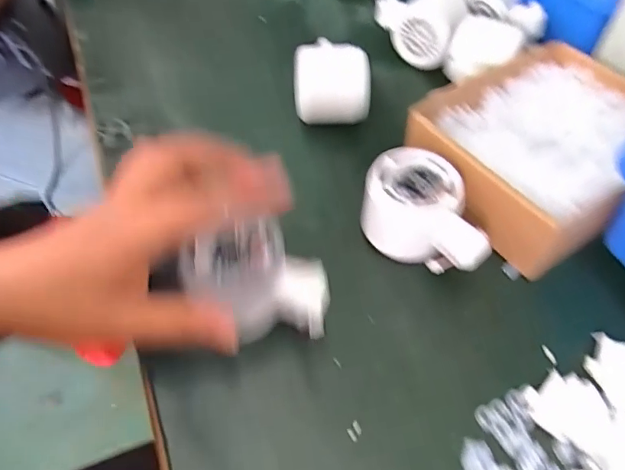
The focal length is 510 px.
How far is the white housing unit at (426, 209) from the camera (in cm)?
33.5
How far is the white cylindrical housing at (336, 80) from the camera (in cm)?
41.8
